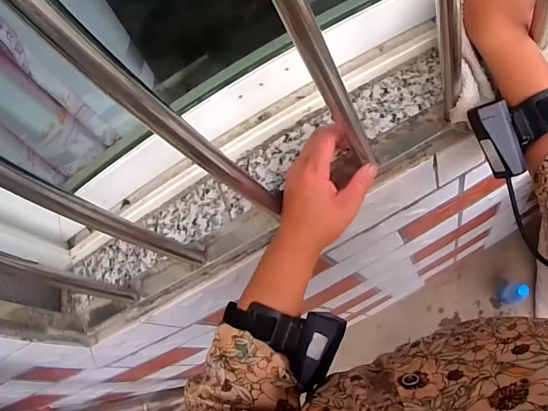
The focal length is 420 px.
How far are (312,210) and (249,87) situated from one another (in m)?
0.155

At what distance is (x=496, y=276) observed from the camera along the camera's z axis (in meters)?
1.218

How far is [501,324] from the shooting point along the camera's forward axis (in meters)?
0.263

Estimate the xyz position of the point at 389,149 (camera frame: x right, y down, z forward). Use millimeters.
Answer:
(118, -57, 418)

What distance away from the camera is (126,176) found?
499mm

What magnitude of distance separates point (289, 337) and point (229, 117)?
0.793ft

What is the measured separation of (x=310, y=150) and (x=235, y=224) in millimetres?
128

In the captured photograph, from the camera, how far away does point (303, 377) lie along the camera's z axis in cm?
35.9

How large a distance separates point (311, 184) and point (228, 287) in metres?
0.197

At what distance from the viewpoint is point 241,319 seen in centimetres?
38.4

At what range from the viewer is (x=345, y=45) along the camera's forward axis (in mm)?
439

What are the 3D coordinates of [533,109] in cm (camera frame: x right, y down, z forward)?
(22.1, -8.1, 30.7)

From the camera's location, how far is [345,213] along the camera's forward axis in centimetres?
37.3

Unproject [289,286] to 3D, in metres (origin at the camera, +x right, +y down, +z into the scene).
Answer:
(0.012, 0.073, 0.381)

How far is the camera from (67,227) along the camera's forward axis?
524 millimetres

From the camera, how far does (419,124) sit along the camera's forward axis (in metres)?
0.411
